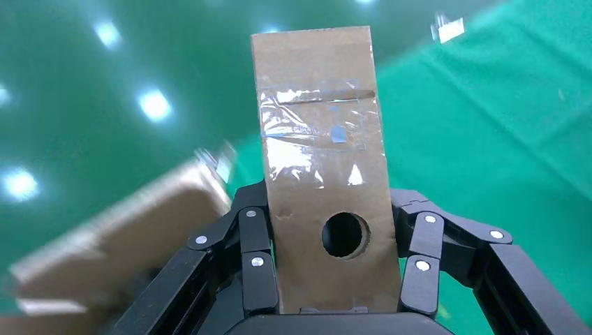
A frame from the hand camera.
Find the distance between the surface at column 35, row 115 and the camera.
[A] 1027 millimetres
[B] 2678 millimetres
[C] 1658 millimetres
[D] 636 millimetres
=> [D] 636 millimetres
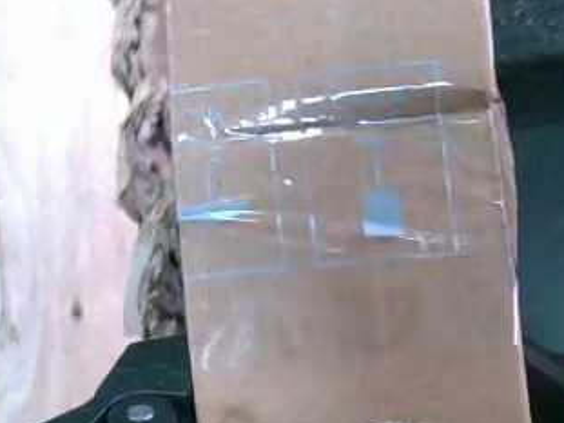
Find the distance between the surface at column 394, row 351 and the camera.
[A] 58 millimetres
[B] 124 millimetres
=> [B] 124 millimetres
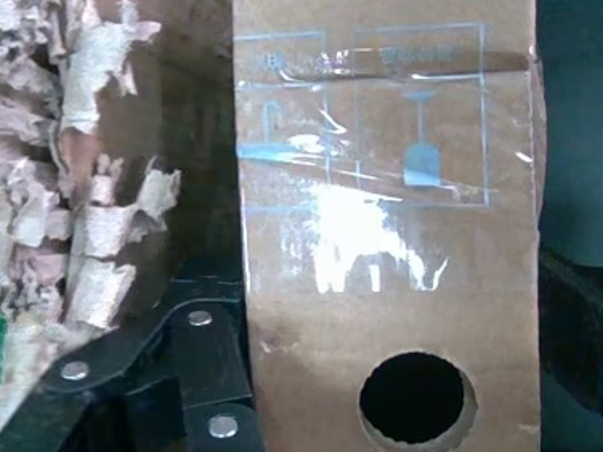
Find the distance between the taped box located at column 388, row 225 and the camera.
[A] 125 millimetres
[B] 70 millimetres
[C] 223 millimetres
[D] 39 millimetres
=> [A] 125 millimetres
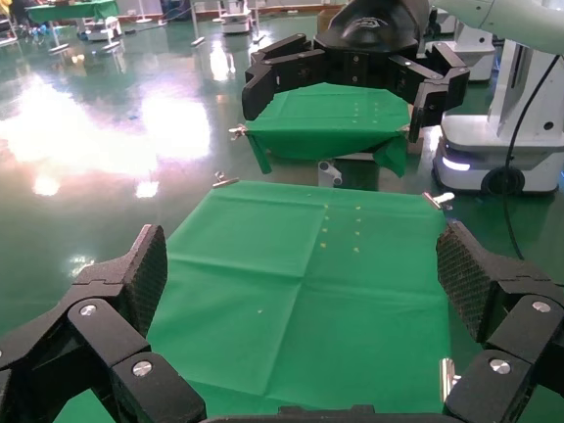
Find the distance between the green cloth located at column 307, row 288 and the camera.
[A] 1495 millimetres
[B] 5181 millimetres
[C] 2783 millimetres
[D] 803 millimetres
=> [D] 803 millimetres
